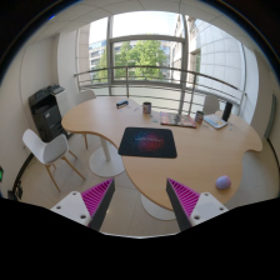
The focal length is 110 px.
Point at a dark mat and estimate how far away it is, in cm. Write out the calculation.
Position in the image: (149, 143)
Endpoints: (122, 141), (174, 144)
Apparent size = √((174 - 122)² + (144 - 141)²) = 52 px
True size ≈ 29.3 cm
Depth = focal length · true size / apparent size = 110 · 29.3 / 52 = 62.0 cm
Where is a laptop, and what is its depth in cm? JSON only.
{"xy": [215, 121], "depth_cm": 80.5}
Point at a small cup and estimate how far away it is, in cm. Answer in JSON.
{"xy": [148, 110], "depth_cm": 86.4}
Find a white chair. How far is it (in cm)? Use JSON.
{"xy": [49, 149], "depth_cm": 93.5}
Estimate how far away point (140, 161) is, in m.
0.497
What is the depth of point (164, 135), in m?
0.650
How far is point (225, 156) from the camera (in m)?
0.497
